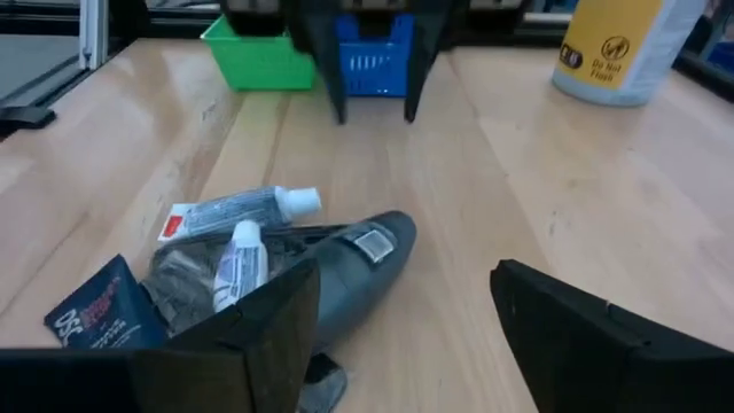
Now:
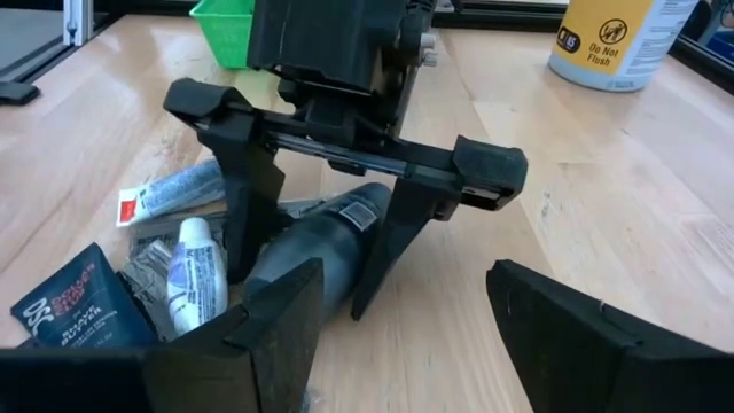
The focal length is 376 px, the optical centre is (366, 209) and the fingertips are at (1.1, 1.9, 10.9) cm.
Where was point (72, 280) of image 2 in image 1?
[100, 291]
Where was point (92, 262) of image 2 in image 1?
[117, 274]
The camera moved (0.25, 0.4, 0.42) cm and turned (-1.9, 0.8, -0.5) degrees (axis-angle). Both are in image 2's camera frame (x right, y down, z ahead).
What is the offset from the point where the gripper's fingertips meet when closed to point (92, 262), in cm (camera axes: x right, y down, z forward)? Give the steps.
In image 1: (117, 274)
Lens distortion: small, but the parallax is too slight for a reliable depth
Depth by eye: about 18.6 cm
Right of the camera = (x - centre x) * depth / focal length = (92 - 366) * 18.6 / 376 = -13.6 cm
Down from the camera = (y - centre y) * depth / focal length = (262 - 209) * 18.6 / 376 = 2.6 cm
Offset = (right, down, depth) - fingertips = (-13.6, 2.6, 18.6) - (1.1, 1.9, 10.9) = (-14.7, 0.7, 7.7) cm
Between the fingers? no
